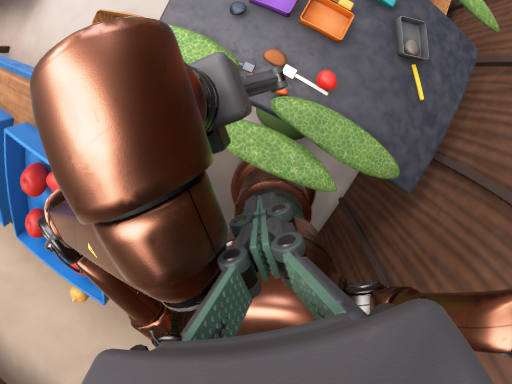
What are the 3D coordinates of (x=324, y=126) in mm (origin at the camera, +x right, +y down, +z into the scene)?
(184, -176, 586)

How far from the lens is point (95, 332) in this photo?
1.142 m

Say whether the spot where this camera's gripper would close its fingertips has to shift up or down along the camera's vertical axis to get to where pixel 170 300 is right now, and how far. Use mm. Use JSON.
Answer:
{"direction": "down", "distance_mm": 33}

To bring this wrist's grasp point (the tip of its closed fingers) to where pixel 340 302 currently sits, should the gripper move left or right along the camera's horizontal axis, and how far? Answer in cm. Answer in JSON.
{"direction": "right", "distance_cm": 2.0}

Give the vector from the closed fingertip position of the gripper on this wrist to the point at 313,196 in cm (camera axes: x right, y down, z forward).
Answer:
(33.7, 0.8, 118.2)

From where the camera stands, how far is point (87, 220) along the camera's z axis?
7.3 centimetres

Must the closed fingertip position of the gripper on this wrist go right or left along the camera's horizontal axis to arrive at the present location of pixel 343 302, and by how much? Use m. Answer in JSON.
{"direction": "right", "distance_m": 0.022}

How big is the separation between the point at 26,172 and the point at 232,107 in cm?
90.3

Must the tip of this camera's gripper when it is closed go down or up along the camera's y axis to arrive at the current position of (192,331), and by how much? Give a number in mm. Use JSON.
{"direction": "down", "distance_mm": 30}

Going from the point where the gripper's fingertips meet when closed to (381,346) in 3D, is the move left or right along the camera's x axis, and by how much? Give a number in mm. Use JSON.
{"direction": "right", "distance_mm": 16}

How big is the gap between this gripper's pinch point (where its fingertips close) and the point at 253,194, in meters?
0.896

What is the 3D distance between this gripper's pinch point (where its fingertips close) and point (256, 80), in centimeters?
14.8

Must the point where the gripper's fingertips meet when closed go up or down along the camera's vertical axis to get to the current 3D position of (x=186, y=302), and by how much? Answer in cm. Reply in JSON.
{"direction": "down", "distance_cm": 4.2}

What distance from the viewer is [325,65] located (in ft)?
1.901

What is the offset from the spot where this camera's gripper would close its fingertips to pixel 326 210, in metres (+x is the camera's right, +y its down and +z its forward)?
(0.494, 0.112, 1.417)

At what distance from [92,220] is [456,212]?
92.6cm

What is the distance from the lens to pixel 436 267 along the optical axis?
590 mm

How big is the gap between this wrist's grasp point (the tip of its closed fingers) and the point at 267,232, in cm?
4.6

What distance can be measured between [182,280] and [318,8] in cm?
73.7

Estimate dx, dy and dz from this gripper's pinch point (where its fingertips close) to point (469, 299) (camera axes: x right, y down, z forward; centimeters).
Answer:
(26.1, 11.5, 0.9)
